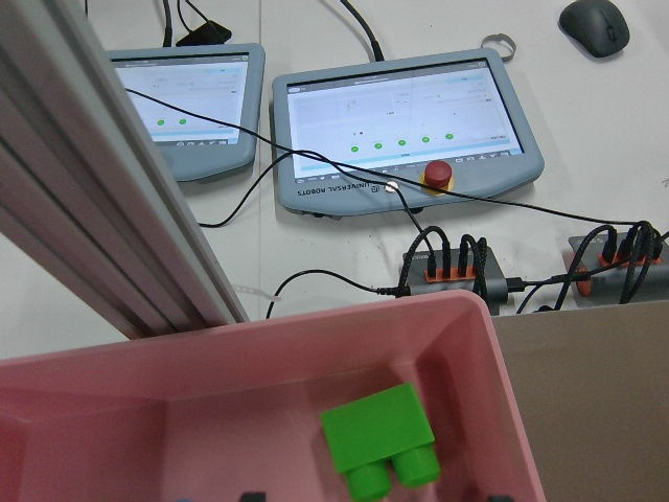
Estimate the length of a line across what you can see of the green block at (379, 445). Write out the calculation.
Physical size ≈ 6.4 cm
Edge pixels: (333, 462), (430, 428)
Size in the image = √((430 - 333)² + (462 - 428)²) = 103 px
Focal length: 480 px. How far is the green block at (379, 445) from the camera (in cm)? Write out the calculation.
Depth = focal length × physical size / size in the image = 480 × 6.4 / 103 = 29.8 cm
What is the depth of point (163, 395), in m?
0.342
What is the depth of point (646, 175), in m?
0.567
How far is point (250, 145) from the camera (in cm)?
58.3
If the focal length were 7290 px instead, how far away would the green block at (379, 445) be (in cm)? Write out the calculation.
Depth = focal length × physical size / size in the image = 7290 × 6.4 / 103 = 453.0 cm
